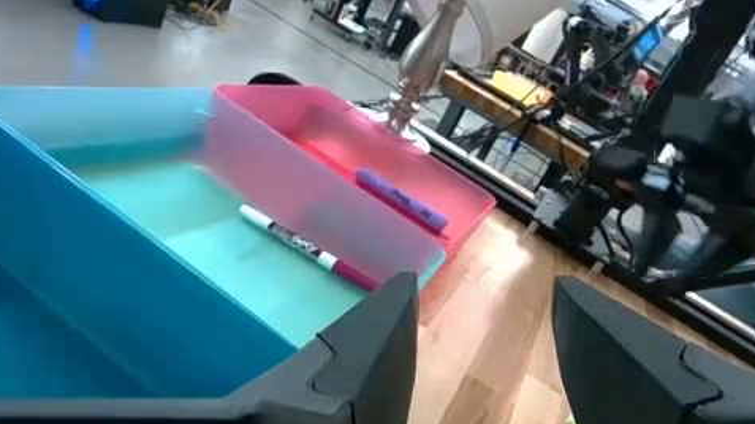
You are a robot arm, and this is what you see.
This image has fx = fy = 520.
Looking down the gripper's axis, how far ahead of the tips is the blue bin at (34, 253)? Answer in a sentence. The fingertips would draw even with the blue bin at (34, 253) after a forward move of 0.142 meters.
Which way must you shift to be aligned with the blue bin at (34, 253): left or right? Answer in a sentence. Relative to the gripper, the blue bin at (34, 253) is on the left.
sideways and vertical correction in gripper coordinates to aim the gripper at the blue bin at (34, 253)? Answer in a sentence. To line the gripper up with the blue bin at (34, 253) in its own frame, it should move 0.224 meters to the left and 0.055 meters down.
